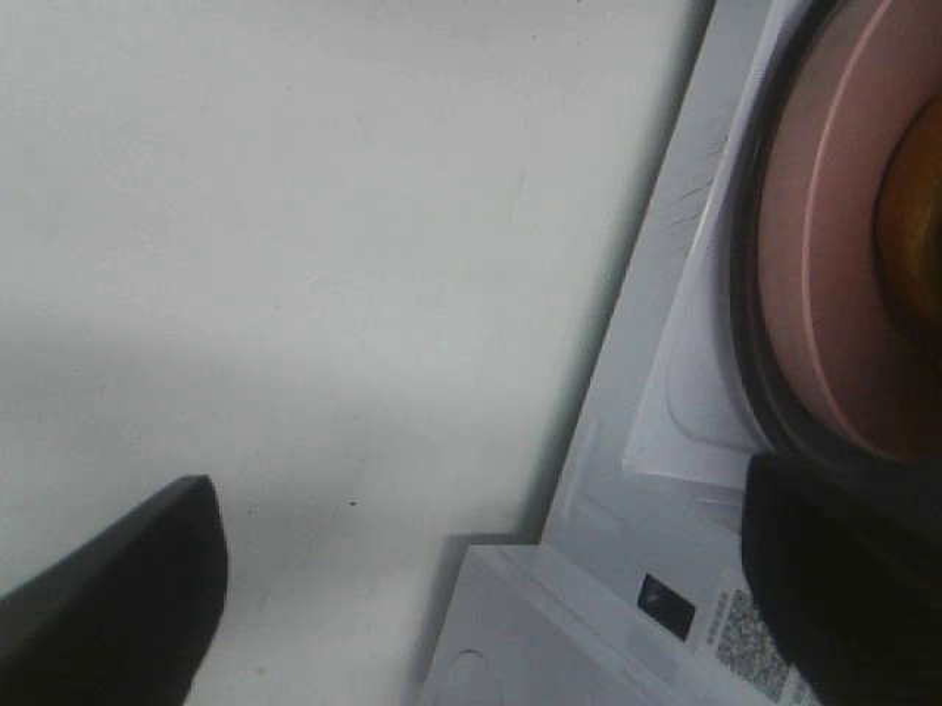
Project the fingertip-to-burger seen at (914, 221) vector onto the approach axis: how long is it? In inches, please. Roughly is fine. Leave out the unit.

7

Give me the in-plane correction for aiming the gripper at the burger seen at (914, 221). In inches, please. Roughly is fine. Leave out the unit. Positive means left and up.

(-7, +0)

